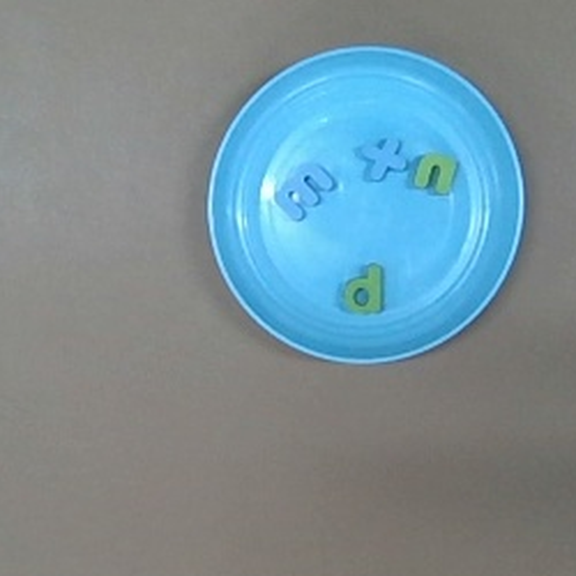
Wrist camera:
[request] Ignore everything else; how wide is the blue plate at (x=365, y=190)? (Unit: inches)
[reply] about 7.8 inches
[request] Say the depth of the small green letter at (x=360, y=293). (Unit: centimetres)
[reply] about 58.9 centimetres
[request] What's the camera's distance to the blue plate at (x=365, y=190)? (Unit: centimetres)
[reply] about 58.2 centimetres
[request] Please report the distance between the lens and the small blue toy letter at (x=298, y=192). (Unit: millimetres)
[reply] about 582 millimetres
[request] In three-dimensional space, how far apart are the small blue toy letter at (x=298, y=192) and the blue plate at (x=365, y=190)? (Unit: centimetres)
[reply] about 4.4 centimetres
